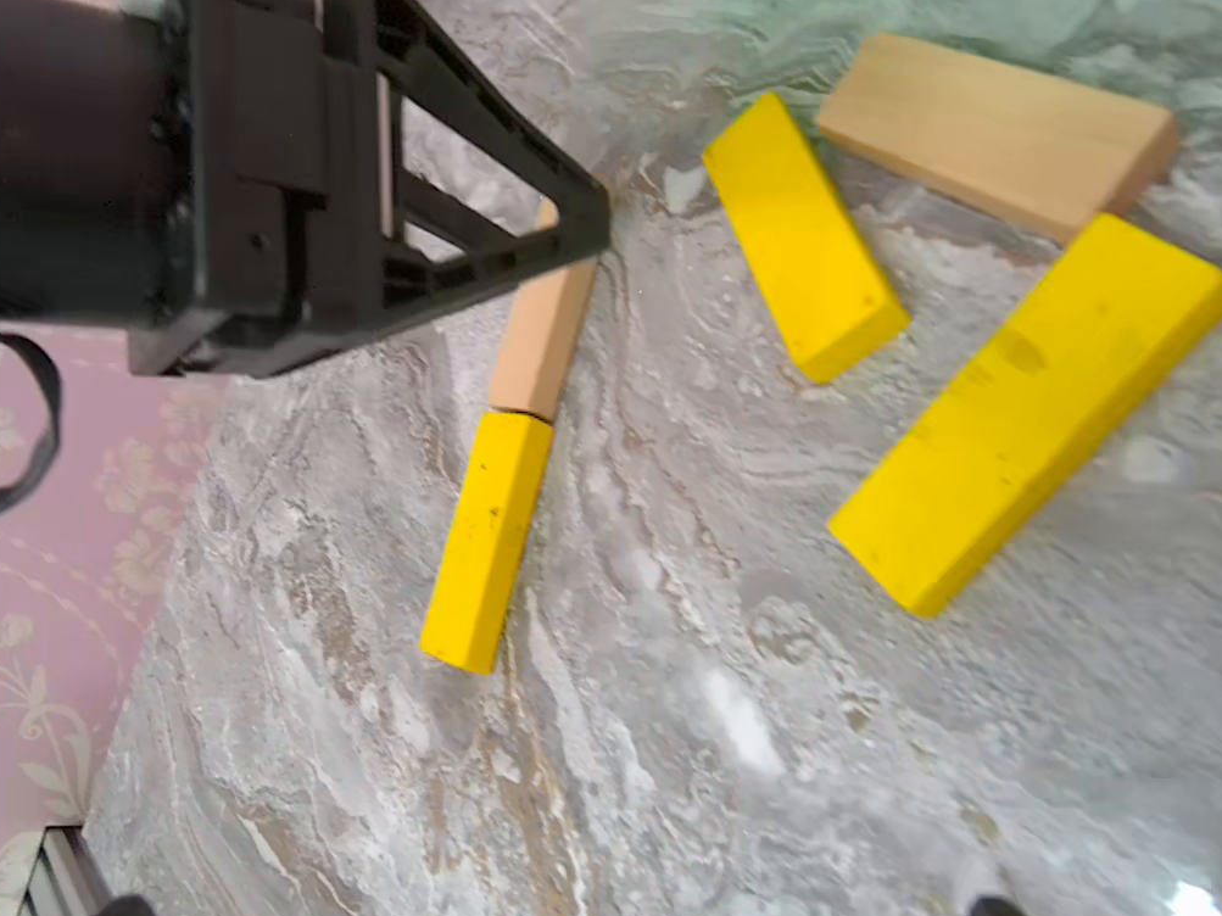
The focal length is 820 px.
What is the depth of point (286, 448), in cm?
48.1
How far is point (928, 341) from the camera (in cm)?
22.1
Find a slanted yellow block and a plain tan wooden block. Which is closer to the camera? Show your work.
Slanted yellow block: pixel (511, 441), depth ≈ 31.1 cm
Plain tan wooden block: pixel (1047, 151), depth ≈ 19.6 cm
Comparison: 19.6 < 31.1
Answer: plain tan wooden block
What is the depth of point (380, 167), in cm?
15.3
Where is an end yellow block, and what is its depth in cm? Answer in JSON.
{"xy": [1127, 299], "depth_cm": 17.5}
